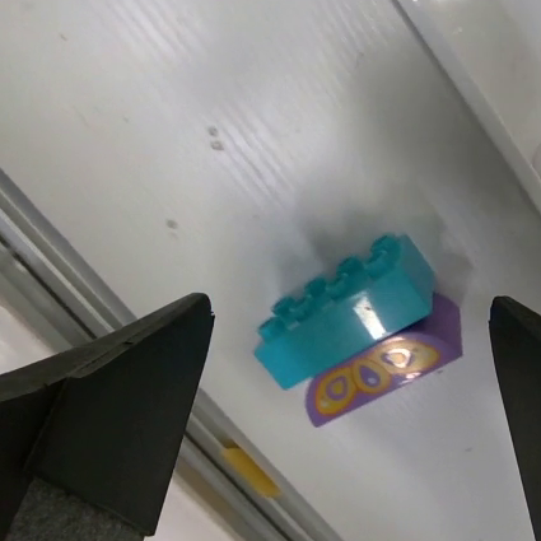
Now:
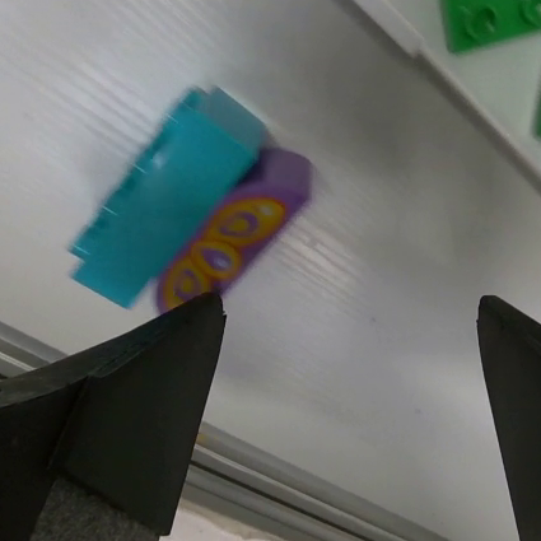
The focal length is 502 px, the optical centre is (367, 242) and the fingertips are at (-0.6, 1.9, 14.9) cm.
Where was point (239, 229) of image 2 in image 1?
[396, 360]
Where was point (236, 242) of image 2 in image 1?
[389, 369]
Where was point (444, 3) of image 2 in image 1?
out of view
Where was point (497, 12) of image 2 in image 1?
out of view
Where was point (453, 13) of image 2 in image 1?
out of view
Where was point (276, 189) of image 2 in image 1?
[438, 341]
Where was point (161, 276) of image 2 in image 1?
[319, 375]
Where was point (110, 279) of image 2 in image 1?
[281, 364]
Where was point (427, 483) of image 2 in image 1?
out of view
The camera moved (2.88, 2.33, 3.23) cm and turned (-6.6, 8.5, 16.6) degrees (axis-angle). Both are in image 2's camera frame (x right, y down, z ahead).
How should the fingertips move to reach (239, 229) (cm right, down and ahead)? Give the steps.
Match in image 1: (396, 360)
Lens distortion: small
With the camera's turn undone = (396, 360) rotated by (6.6, -8.5, -16.6) degrees = (346, 299)
Parallax in x = 346 - 239 = 107 px
Pixels from centre = 346 - 367 = -21 px
Depth = (focal length * move right - pixels from centre * move ahead) / parallax = (502 * 2.88 - (-21) * 3.23) / 107 = (1445.76 - (-67.83)) / 107 = 1513.59 / 107 = 14.1 cm
Right of the camera = (x - centre x) * depth / focal length = (239 - 367) * 14.1 / 502 = -3.6 cm
Down from the camera = (y - centre y) * depth / focal length = (229 - 242) * 14.1 / 502 = -0.4 cm
From the fingertips = (right, down, depth) - fingertips = (-3.6, -0.4, 14.1) - (-0.6, 1.9, 14.9) = (-3.0, -2.3, -0.8) cm
Is that point where the fingertips would close? no
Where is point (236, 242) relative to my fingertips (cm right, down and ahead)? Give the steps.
Match in image 1: (389, 369)
Lens distortion: small
With the camera's turn undone = (389, 369) rotated by (6.6, -8.5, -16.6) degrees = (342, 309)
Parallax in x = 342 - 236 = 106 px
Pixels from centre = 342 - 367 = -25 px
Depth = (focal length * move right - pixels from centre * move ahead) / parallax = (502 * 2.88 - (-25) * 3.23) / 106 = (1445.76 - (-80.75)) / 106 = 1526.51 / 106 = 14.4 cm
Right of the camera = (x - centre x) * depth / focal length = (236 - 367) * 14.4 / 502 = -3.8 cm
Down from the camera = (y - centre y) * depth / focal length = (242 - 242) * 14.4 / 502 = 0.0 cm
From the fingertips = (right, down, depth) - fingertips = (-3.8, 0.0, 14.4) - (-0.6, 1.9, 14.9) = (-3.2, -1.9, -0.5) cm
Is that point where the fingertips would close? maybe
